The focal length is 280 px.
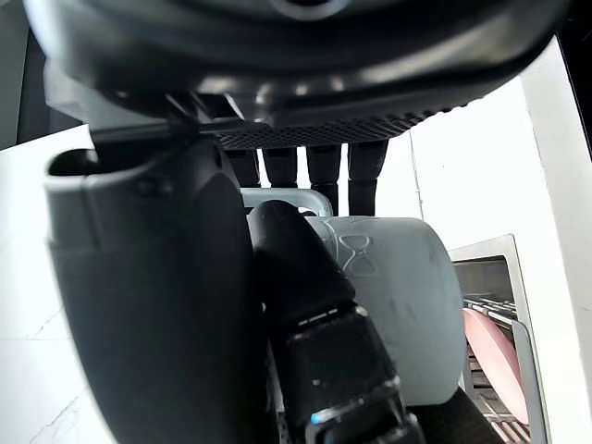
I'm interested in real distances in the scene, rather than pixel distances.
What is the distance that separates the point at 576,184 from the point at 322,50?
12.41 inches

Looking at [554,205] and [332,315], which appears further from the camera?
[554,205]

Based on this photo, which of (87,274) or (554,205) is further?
(554,205)

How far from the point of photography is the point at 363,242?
9.2 centimetres

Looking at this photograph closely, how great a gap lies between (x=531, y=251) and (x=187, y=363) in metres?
0.396

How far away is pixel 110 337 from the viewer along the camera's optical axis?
43 mm

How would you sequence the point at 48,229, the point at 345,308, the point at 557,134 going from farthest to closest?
the point at 557,134
the point at 345,308
the point at 48,229

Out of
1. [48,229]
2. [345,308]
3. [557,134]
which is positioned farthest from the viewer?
[557,134]

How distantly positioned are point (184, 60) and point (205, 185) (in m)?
0.020

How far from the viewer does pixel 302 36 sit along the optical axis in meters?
0.042

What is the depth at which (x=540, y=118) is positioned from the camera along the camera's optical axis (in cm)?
28.0

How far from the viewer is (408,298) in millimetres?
85

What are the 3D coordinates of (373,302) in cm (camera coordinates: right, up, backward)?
(2.2, -2.3, -8.5)

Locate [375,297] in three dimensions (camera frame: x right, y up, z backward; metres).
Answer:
(0.023, -0.022, -0.086)

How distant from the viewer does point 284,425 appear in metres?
0.080

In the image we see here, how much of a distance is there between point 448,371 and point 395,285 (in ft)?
0.090

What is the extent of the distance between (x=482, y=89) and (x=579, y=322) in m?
0.323

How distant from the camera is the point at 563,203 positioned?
0.856ft

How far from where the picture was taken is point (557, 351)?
292mm

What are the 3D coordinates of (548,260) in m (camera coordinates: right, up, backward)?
(0.261, -0.036, -0.293)

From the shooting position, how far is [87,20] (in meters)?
0.040

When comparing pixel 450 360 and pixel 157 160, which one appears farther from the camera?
pixel 450 360

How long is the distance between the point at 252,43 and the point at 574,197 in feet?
1.063
